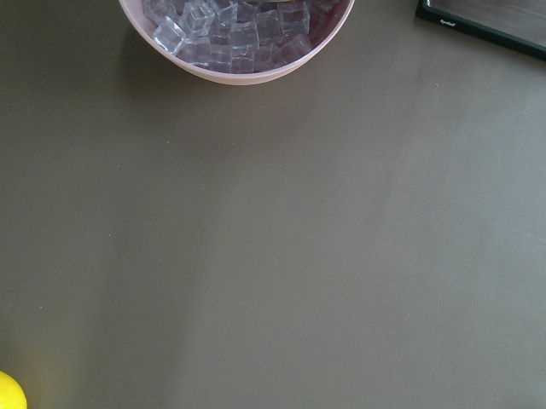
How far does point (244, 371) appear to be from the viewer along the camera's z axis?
385 mm

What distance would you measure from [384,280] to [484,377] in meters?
0.142

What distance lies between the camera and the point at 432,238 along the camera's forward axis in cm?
40.3

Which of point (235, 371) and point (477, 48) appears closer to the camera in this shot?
point (235, 371)

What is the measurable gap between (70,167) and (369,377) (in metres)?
0.361

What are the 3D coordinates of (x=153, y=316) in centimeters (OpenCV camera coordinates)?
(-11.7, 11.0, 38.3)

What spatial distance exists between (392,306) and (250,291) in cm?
14.4

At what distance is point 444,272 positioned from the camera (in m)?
0.402

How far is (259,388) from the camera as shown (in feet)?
1.265

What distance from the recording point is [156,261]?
38.6 cm

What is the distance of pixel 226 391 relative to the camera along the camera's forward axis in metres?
0.384

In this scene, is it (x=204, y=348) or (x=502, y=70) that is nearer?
(x=204, y=348)

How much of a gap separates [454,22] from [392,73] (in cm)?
8.3

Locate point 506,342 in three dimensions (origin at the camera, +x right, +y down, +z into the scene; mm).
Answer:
(237, 143, 402)

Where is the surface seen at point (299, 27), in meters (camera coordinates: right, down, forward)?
(0.022, -0.151, 0.339)

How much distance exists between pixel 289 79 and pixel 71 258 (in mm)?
279

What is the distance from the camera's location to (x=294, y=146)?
399 millimetres

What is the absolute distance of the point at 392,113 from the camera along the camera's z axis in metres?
0.407

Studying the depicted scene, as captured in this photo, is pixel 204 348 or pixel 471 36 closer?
pixel 204 348

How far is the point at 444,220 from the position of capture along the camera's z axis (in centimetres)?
40.4

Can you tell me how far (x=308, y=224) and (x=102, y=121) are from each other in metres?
0.228
